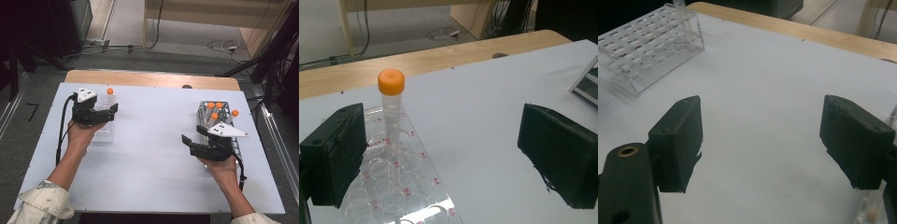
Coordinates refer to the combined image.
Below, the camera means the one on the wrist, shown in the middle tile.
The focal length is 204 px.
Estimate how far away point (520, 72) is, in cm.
38.9
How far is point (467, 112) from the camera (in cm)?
30.6
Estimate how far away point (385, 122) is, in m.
0.189
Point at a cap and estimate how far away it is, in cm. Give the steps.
Pixel: (391, 81)
Edge pixels: (377, 82), (404, 82)
Size in pixels = 404 − 377 = 27 px
Actual size ≈ 2.1 cm
Distance = focal length × actual size / size in pixels = 204 × 2.1 / 27 = 15.9 cm
